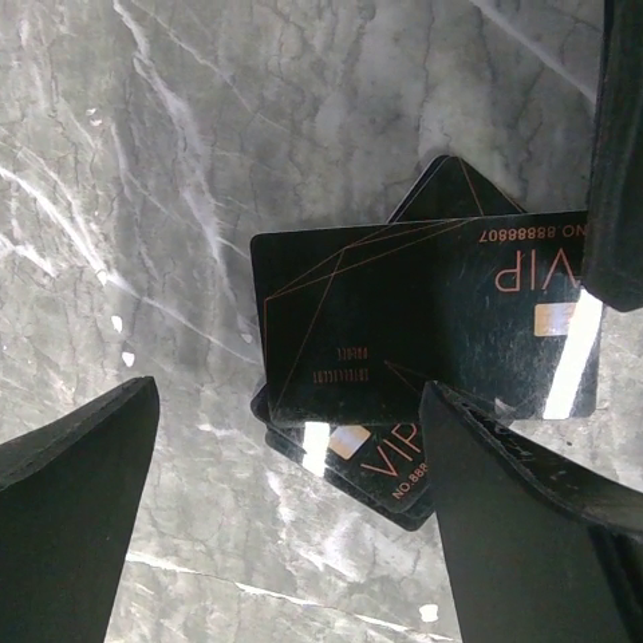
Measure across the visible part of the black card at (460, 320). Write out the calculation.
Actual size ≈ 8.5 cm
Edges: (262, 335), (599, 311)
Size in the image = √((599 − 262)² + (335 − 311)²) = 338 px
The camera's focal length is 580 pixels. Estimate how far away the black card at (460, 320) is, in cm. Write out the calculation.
Distance from the camera = focal length × actual size / size in the image = 580 × 8.5 / 338 = 14.6 cm
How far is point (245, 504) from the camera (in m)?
0.176
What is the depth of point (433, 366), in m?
0.150
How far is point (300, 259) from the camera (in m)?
0.146
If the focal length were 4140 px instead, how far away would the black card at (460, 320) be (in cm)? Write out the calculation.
Distance from the camera = focal length × actual size / size in the image = 4140 × 8.5 / 338 = 104.1 cm
